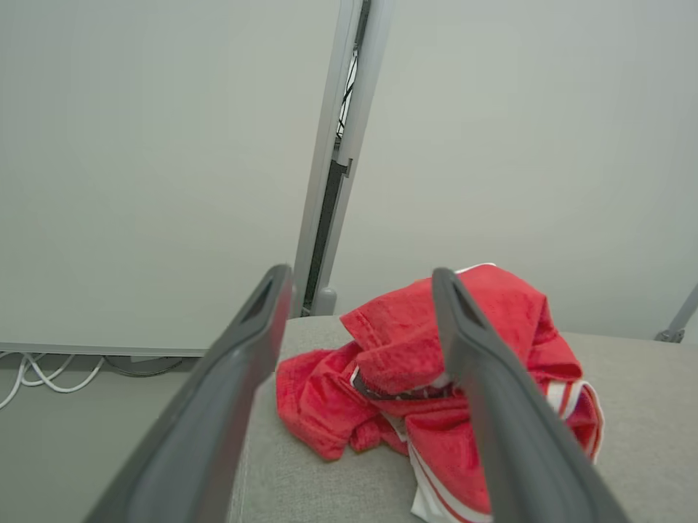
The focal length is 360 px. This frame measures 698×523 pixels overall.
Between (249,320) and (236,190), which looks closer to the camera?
(249,320)

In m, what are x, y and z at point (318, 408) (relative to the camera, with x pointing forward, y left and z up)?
(0.269, 0.023, -0.111)

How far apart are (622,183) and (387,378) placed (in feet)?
2.608

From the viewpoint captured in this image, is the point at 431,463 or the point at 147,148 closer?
the point at 431,463

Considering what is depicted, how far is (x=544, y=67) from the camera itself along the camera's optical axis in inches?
23.20

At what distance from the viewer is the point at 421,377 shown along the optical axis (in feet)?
0.726

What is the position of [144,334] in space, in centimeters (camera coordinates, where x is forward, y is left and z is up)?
(68.3, 38.6, -13.8)

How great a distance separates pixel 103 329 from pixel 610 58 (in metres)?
1.043

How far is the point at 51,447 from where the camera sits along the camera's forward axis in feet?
1.864

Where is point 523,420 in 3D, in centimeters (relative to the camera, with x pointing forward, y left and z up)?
(6.2, -3.1, -2.8)

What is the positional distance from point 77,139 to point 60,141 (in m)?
0.022

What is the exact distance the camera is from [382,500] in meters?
0.231

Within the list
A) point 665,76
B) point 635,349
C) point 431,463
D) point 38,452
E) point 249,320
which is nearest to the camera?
point 249,320

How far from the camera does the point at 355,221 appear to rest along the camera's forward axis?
0.667m

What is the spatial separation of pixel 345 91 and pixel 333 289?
366 millimetres

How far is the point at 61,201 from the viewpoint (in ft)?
1.809

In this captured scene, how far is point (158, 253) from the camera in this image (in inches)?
24.38

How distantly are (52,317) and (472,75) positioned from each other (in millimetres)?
834

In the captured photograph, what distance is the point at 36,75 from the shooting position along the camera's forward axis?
0.473m

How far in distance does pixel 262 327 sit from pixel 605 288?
3.414 feet

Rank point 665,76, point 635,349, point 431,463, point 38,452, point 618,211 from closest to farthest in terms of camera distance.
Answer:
point 431,463 < point 635,349 < point 38,452 < point 665,76 < point 618,211

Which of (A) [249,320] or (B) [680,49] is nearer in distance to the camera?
(A) [249,320]

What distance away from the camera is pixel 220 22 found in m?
0.488
